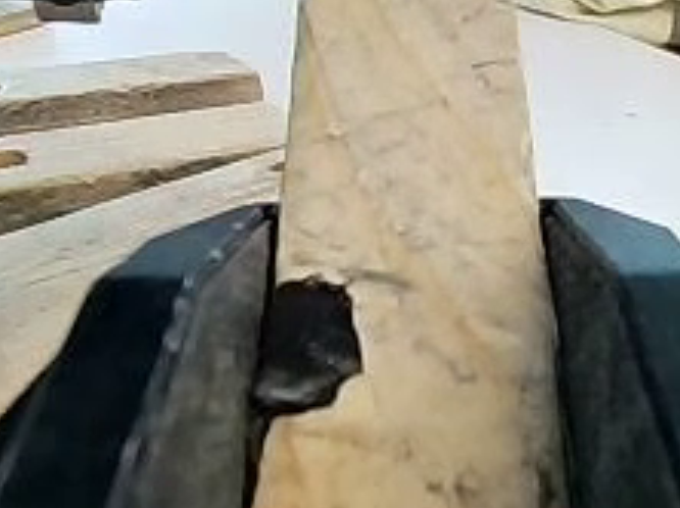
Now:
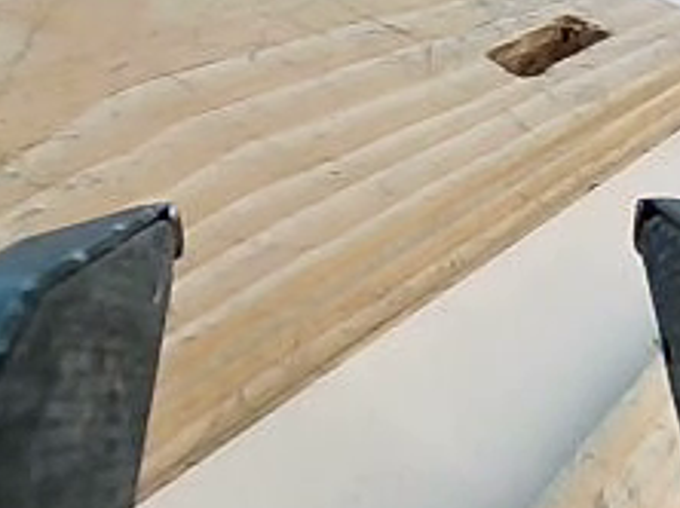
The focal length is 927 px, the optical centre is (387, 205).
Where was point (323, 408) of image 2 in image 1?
out of view
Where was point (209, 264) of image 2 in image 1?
out of view
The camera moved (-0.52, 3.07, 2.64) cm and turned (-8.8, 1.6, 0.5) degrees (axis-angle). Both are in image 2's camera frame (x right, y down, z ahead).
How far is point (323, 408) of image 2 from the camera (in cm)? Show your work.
Same point in image 1: out of view, so can't triangulate
Depth ≈ 16.9 cm
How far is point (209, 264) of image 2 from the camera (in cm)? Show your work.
Same point in image 1: out of view, so can't triangulate
Depth ≈ 15.8 cm
